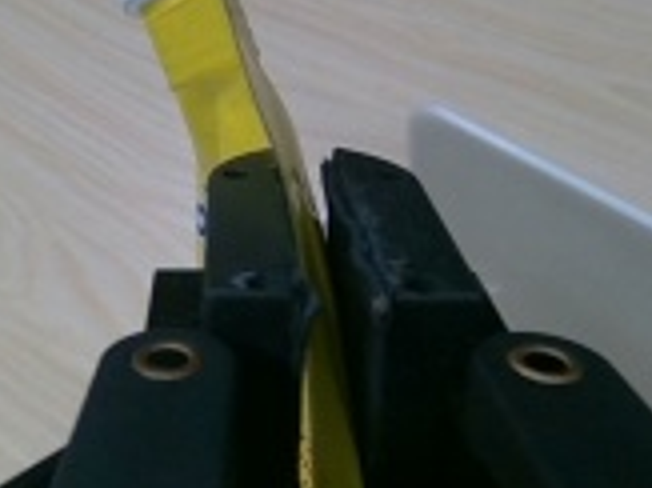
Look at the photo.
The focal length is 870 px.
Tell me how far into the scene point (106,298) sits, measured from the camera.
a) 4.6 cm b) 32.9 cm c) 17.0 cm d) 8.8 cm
b
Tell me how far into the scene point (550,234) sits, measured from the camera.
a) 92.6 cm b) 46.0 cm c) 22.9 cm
c
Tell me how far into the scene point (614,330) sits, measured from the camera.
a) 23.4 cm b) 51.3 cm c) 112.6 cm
a
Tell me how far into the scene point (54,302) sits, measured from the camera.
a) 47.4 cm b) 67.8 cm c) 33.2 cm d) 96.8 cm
c
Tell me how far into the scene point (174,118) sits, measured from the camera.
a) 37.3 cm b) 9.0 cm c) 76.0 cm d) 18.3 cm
a
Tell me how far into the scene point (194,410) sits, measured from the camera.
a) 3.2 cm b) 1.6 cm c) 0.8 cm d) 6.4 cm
d
